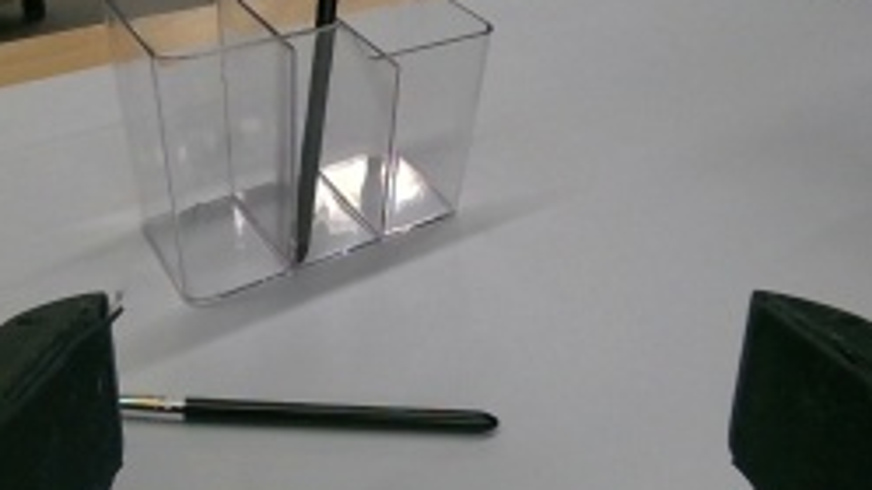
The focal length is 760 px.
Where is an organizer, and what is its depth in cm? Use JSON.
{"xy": [411, 54], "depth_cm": 26.1}
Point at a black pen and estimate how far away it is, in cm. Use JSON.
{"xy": [201, 411], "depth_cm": 24.7}
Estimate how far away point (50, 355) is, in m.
0.080
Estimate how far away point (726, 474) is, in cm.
24.3
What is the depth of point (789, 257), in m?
0.325
